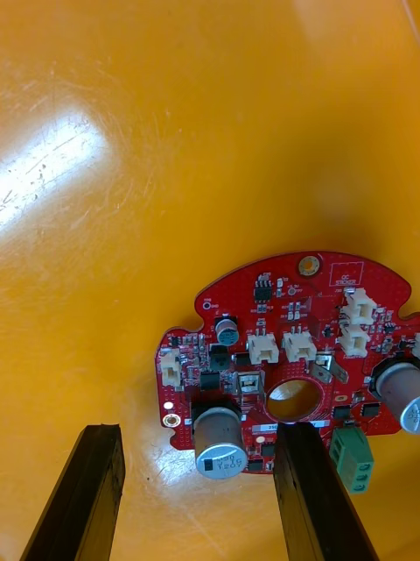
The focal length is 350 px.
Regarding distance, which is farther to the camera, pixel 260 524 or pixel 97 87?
pixel 260 524

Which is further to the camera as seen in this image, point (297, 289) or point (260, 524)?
point (260, 524)

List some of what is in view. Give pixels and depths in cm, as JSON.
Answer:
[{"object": "board", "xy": [290, 351], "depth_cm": 10.2}]

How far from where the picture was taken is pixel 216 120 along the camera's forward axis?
101 mm

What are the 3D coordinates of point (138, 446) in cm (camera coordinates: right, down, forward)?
(-2.4, 6.5, 12.8)

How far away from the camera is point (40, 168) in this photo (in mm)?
101

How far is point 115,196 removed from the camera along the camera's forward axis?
0.343 feet

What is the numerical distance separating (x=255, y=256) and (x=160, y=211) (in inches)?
1.31

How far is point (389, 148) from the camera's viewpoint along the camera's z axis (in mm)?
106

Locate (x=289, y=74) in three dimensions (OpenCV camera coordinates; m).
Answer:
(0.025, -0.057, 0.099)

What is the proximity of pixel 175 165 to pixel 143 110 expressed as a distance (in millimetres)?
18

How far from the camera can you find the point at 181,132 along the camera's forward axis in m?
0.101

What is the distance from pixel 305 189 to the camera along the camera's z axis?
0.108 metres

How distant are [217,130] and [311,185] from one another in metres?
0.034

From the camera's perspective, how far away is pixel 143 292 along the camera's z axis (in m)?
0.113

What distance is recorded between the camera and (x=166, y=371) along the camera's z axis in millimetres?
105
